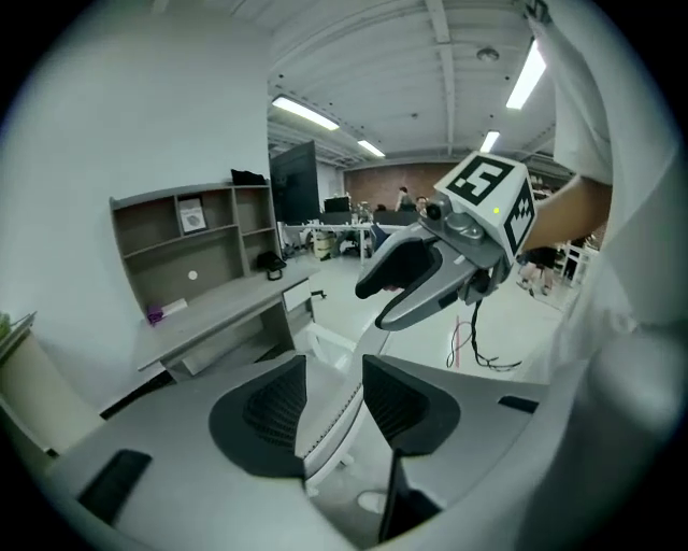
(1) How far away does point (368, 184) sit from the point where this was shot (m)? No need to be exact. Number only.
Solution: 5.3
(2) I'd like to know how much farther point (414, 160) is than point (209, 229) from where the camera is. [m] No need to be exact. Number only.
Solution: 3.5
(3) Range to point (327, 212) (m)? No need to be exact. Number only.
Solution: 3.2
